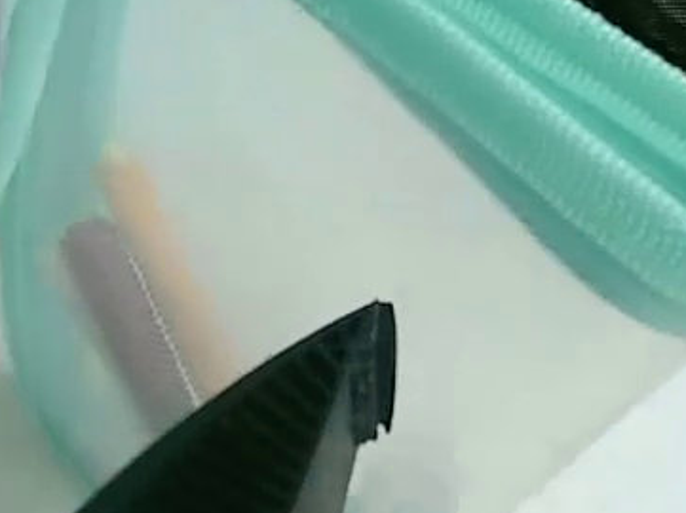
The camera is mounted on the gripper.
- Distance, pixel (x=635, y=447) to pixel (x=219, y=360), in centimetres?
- 16.2 cm
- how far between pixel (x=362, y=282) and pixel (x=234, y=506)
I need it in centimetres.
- 24.5 cm
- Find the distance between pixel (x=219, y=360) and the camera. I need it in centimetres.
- 30.6 cm
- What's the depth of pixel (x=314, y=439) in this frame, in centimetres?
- 10.8 cm
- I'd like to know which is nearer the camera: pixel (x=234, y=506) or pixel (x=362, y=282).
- Pixel (x=234, y=506)
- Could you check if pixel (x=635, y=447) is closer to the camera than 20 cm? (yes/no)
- No
